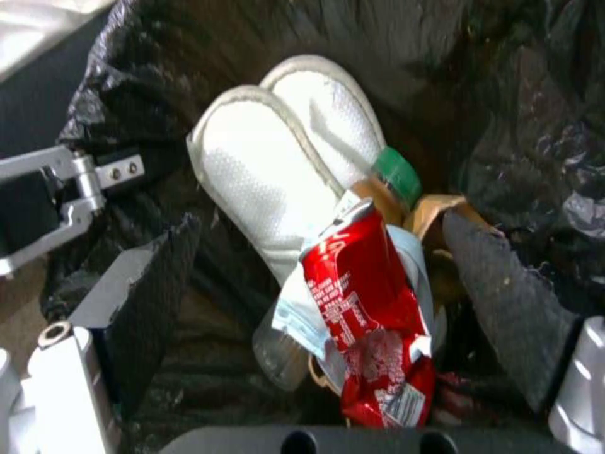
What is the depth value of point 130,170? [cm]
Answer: It's 24.0 cm away.
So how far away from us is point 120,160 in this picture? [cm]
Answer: 23.6 cm or so.
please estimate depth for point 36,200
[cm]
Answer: The depth is 19.0 cm.
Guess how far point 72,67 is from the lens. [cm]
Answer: About 35.9 cm from the camera.
